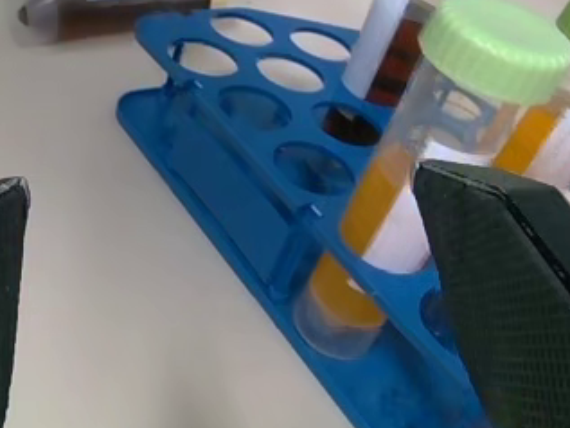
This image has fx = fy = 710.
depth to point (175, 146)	26.8 centimetres.
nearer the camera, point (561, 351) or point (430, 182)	Point (561, 351).
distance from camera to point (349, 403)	22.8 centimetres.
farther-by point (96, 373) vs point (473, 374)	11.2 centimetres.
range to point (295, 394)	23.1 centimetres.
